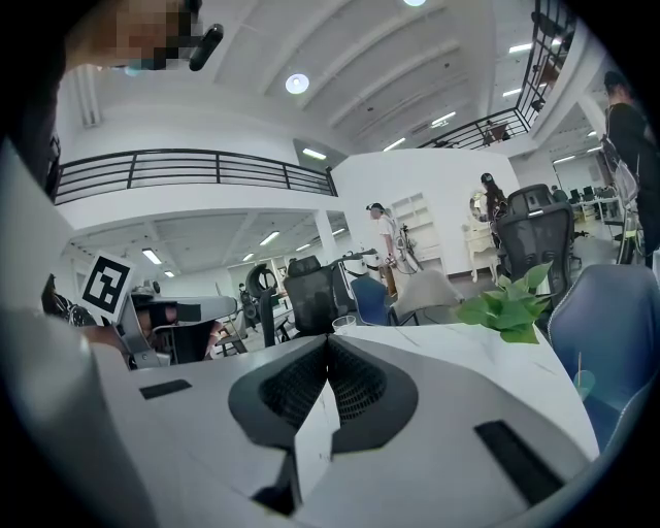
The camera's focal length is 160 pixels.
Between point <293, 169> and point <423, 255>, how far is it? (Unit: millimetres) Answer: 3515 mm
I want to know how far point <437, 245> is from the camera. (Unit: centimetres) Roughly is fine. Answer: 264 cm
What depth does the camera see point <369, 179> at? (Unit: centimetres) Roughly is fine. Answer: 332 cm
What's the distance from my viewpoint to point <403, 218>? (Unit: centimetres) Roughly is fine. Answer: 296 cm
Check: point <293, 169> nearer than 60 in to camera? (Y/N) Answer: N
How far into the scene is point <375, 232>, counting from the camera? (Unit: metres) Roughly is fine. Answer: 3.41 m
